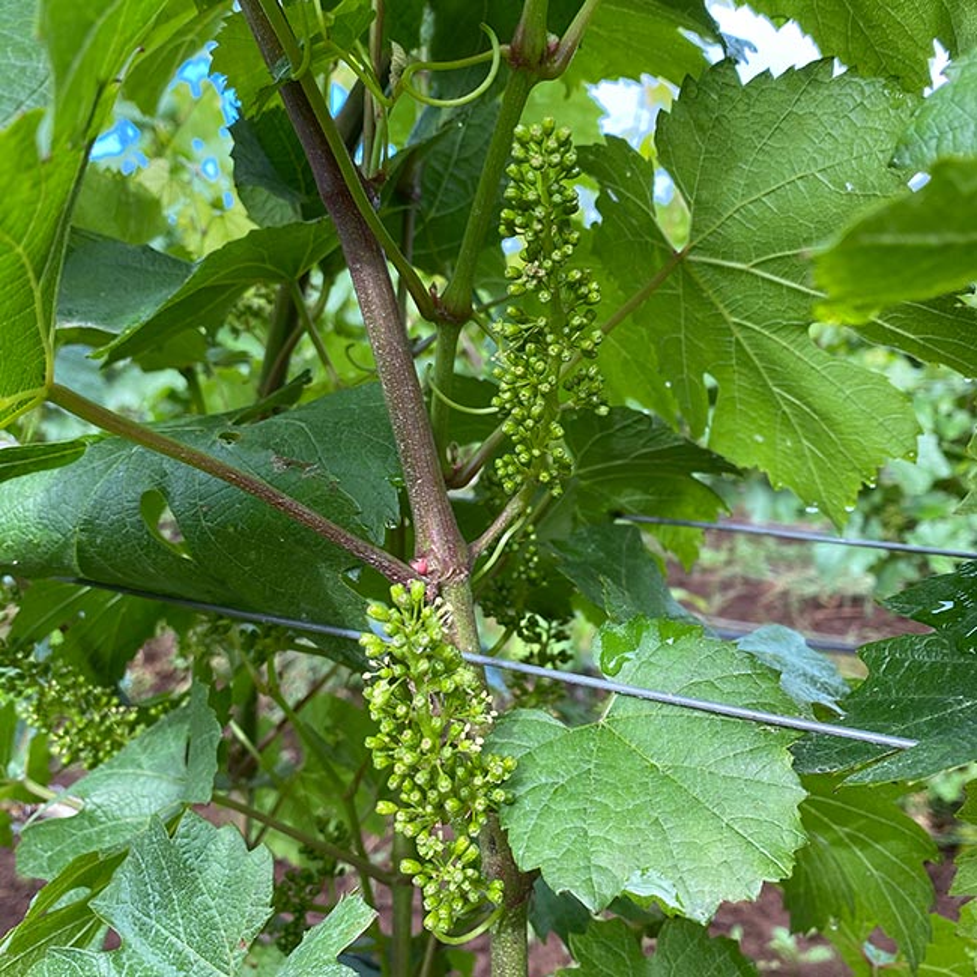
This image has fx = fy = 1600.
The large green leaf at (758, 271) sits 500 millimeters from the camera.
